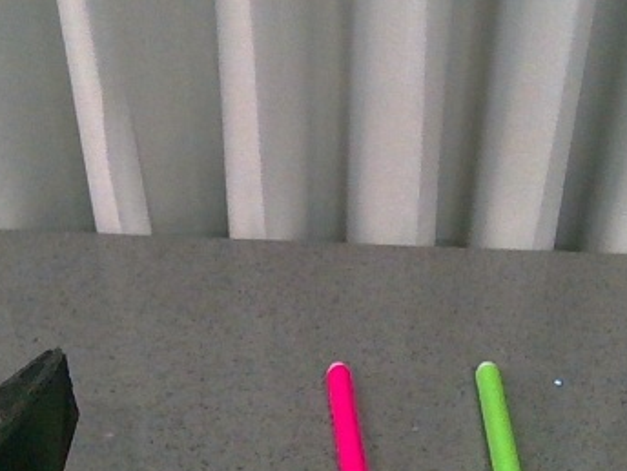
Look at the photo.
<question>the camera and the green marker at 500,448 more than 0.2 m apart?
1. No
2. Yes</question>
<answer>2. Yes</answer>
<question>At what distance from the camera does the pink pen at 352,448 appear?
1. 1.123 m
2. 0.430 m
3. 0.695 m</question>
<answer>2. 0.430 m</answer>
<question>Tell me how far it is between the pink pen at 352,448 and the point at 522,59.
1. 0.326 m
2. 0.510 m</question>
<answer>1. 0.326 m</answer>
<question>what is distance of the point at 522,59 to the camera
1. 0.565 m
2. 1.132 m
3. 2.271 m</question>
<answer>1. 0.565 m</answer>
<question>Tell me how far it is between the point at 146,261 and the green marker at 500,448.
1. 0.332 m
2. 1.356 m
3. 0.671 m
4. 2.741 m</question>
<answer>1. 0.332 m</answer>
